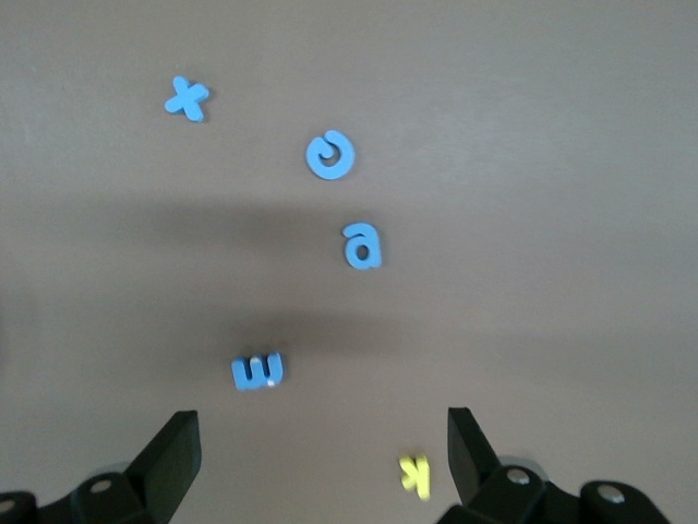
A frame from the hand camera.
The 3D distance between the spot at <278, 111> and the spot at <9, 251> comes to 228 millimeters.
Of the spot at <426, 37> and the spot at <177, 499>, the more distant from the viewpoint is the spot at <426, 37>.
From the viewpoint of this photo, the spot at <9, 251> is 313 millimeters away.
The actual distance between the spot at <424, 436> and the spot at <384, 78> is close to 267 millimeters.
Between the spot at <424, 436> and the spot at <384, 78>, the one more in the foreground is the spot at <384, 78>.
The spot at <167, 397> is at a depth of 332 millimeters.
